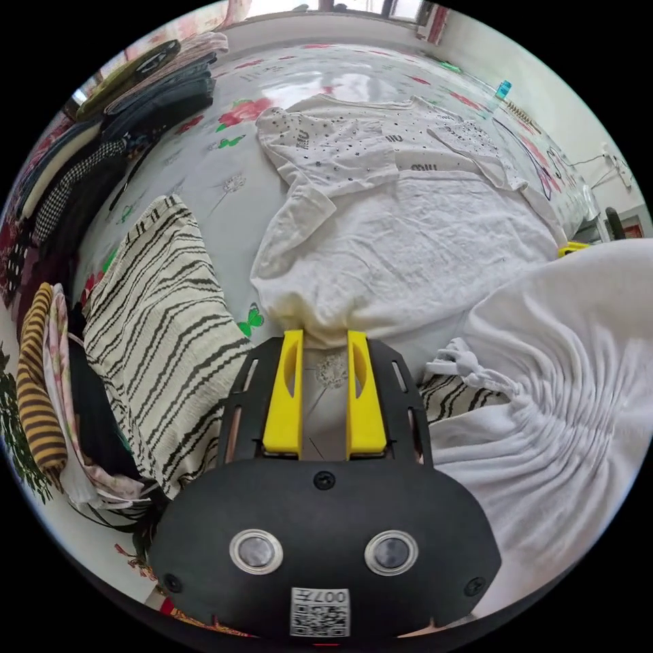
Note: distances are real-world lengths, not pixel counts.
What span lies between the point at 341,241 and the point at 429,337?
0.14m

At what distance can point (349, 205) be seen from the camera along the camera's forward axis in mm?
190

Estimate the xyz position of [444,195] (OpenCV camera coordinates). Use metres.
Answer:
(0.158, -0.187, 0.193)

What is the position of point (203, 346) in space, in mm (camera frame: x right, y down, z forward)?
(-87, 9, 117)

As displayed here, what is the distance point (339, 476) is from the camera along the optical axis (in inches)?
1.86

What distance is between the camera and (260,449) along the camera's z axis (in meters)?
0.06

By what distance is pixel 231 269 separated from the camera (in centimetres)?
19.3

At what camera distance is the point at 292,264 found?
18.8cm

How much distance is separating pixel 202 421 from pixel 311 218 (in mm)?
212

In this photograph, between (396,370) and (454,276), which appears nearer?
(396,370)

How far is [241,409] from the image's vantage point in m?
0.07

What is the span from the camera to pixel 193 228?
0.18 metres

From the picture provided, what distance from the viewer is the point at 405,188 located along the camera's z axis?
0.627ft

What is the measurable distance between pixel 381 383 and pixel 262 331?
5.60 inches

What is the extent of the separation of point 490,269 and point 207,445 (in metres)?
0.36

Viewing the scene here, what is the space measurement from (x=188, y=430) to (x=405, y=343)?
0.677ft

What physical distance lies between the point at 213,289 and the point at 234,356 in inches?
3.50

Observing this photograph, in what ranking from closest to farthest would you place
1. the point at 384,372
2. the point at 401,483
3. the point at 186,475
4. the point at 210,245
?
the point at 401,483 → the point at 384,372 → the point at 186,475 → the point at 210,245

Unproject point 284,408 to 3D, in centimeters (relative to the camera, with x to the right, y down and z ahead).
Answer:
(-1.8, 3.0, 7.3)

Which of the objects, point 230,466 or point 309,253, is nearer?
point 230,466

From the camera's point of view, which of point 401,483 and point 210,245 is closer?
point 401,483

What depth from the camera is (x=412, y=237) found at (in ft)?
0.61

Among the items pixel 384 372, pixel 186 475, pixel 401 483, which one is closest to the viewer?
pixel 401 483
